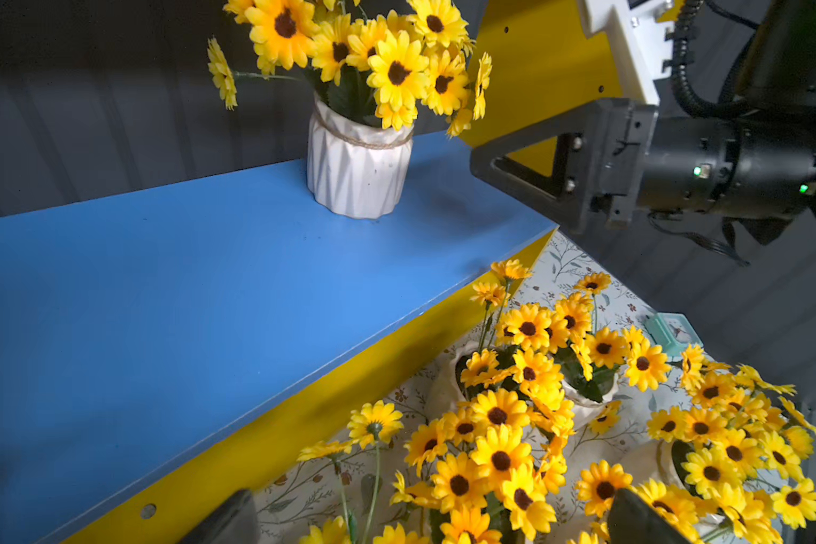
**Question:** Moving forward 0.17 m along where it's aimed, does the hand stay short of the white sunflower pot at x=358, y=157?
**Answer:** Yes.

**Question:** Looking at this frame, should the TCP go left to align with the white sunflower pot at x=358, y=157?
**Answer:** Yes.

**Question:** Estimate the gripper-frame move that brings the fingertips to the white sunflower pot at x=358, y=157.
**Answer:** Left: 0.057 m / up: 0.056 m / forward: 0.239 m.

